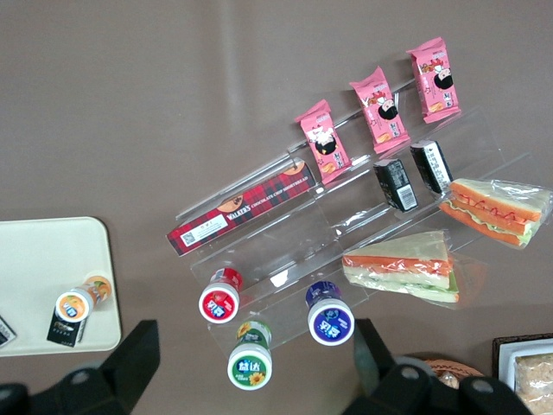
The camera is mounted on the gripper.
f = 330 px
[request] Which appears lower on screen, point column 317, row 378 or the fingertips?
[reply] Point column 317, row 378.
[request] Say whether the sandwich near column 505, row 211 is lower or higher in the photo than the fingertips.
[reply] Higher.
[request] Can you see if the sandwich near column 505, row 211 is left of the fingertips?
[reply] No.
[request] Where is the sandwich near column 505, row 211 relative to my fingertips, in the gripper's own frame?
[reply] 26.4 centimetres right, 2.1 centimetres up and 22.5 centimetres forward.
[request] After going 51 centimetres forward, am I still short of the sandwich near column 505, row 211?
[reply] No.
